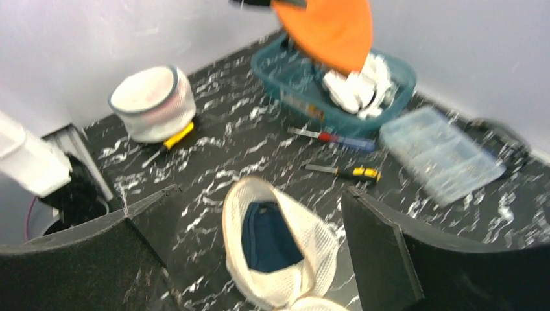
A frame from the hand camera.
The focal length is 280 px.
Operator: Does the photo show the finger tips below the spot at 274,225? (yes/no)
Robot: No
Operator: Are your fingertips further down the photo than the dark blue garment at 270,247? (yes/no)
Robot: No
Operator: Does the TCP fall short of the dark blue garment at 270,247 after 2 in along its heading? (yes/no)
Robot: Yes
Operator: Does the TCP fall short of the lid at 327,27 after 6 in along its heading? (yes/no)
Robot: Yes
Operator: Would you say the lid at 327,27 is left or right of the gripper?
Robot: Right
